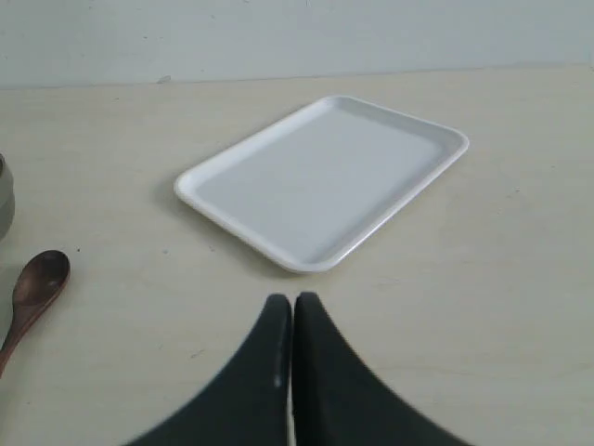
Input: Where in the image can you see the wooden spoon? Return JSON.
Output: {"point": [34, 293]}
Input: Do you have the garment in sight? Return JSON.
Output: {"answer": false}
